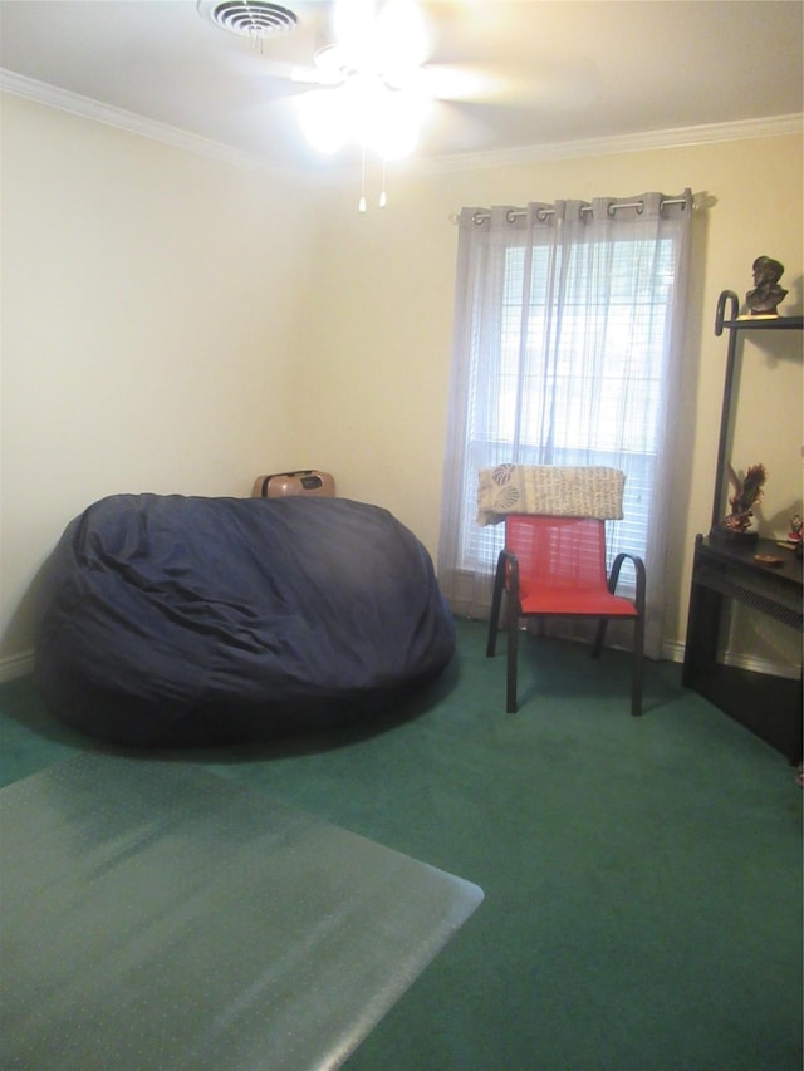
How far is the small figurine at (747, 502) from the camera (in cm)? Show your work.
Endpoints: (749, 467), (744, 532)
Actual size ~ 27.9 cm
Size in pixels = sqrt((749 - 744)**2 + (532 - 467)**2) = 65 px
Focal length ~ 770 px
Distance = focal length * actual size / size in pixels = 770 * 27.9 / 65 = 330.5 cm
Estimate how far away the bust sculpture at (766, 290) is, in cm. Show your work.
Endpoints: (770, 257), (757, 317)
Actual size ~ 25.1 cm
Size in pixels = sqrt((770 - 757)**2 + (317 - 257)**2) = 61 px
Distance = focal length * actual size / size in pixels = 770 * 25.1 / 61 = 316.8 cm
